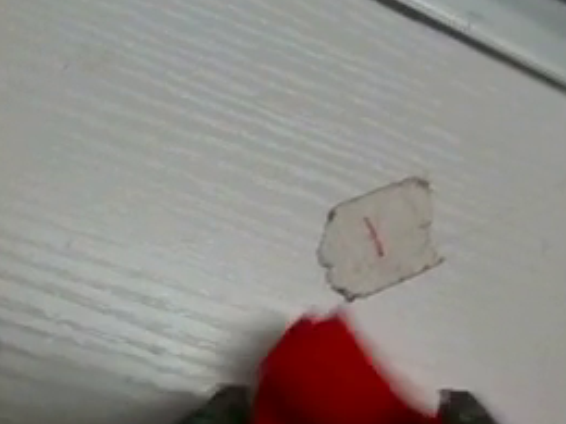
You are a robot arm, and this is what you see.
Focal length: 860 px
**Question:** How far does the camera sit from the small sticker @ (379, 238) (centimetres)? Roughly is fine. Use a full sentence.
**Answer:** The small sticker @ (379, 238) sits 18 centimetres from the camera.

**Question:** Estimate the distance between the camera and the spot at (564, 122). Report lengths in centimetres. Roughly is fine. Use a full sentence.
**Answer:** From the lens, the spot at (564, 122) is about 20 centimetres away.

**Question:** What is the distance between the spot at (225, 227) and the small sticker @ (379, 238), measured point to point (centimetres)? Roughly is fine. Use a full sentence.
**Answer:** The Euclidean distance from the spot at (225, 227) to the small sticker @ (379, 238) measures 3 centimetres.

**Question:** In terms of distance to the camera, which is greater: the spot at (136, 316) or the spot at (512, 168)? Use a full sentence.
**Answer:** Checking the spot at (136, 316) against the spot at (512, 168), the farther from the camera turns out to be the spot at (512, 168).

